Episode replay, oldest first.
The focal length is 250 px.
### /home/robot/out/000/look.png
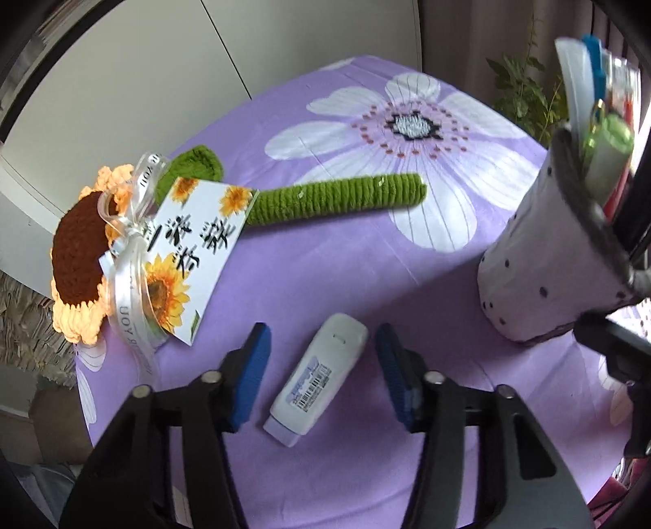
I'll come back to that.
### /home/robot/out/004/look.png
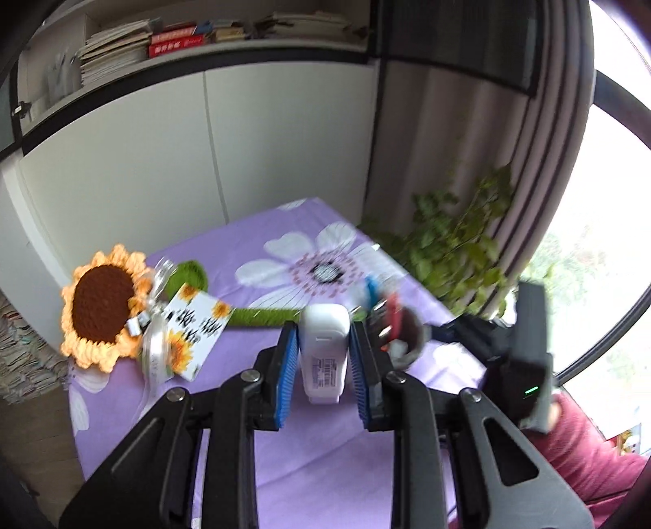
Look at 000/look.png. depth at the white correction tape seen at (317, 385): 11.1 cm
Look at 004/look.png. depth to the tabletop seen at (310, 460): 19.7 cm
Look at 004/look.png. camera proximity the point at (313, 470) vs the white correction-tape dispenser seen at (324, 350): The white correction-tape dispenser seen at (324, 350)
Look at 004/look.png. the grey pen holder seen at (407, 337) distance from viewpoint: 21.6 cm
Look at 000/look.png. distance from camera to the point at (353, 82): 25.0 cm
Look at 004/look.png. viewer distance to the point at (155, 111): 37.4 cm
